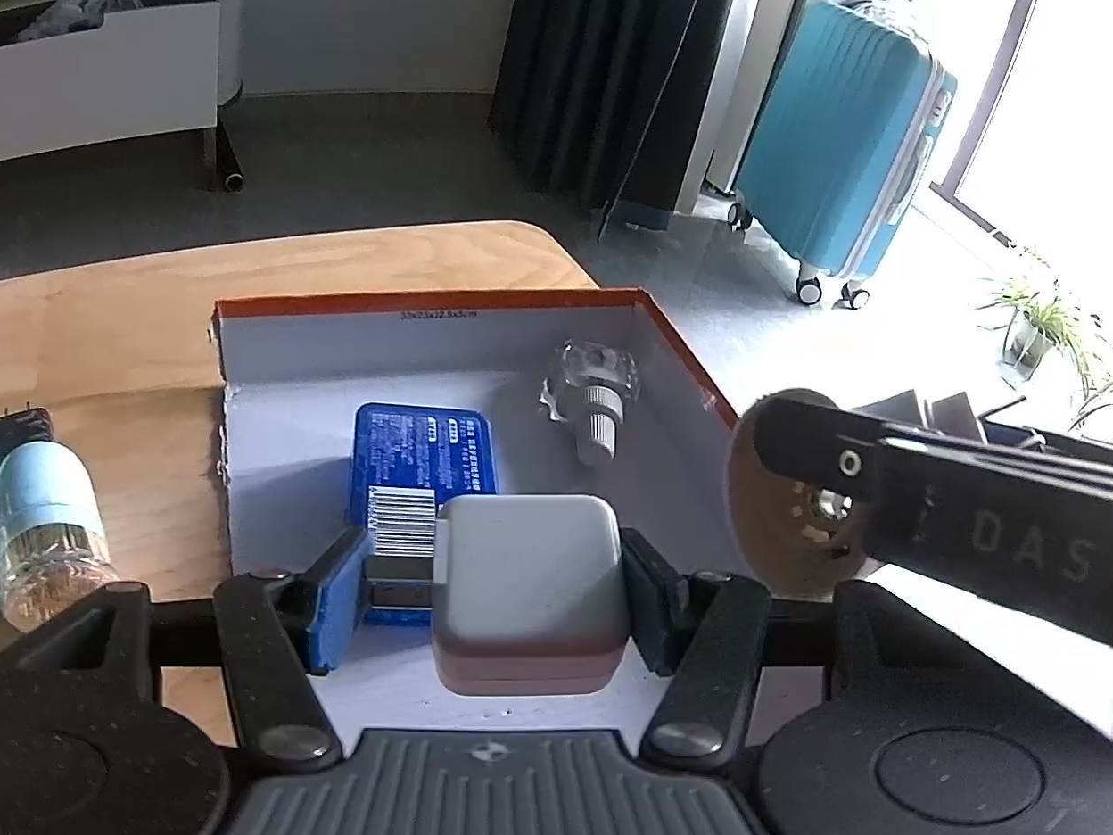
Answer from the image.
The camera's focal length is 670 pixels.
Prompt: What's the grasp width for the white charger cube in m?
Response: 0.038 m

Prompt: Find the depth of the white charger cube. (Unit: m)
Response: 0.125 m

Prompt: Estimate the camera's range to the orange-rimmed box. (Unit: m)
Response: 0.325 m

